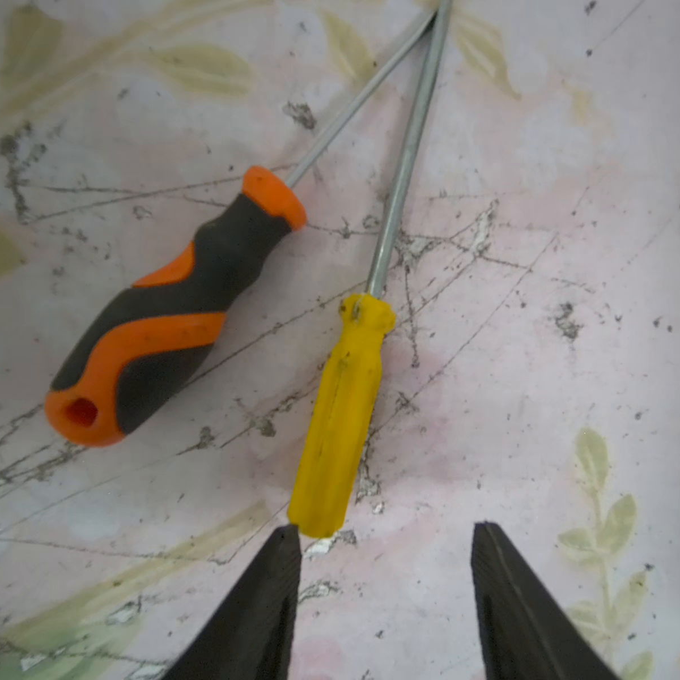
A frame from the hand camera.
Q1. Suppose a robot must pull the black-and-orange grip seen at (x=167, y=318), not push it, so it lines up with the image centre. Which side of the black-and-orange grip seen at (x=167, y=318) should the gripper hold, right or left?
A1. right

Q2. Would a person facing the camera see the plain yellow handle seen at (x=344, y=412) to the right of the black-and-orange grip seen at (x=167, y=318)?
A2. no

